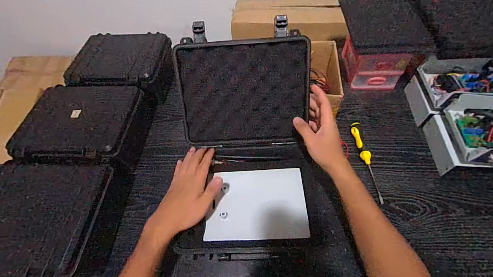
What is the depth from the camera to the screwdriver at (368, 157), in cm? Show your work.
Opposite edges: (352, 123), (384, 202)
Actual span across the view ≈ 21.4 cm
Span in pixels = √((384 - 352)² + (202 - 123)²) = 85 px
Focal length ≈ 230 px
Depth = focal length · actual span / span in pixels = 230 · 21.4 / 85 = 57.9 cm
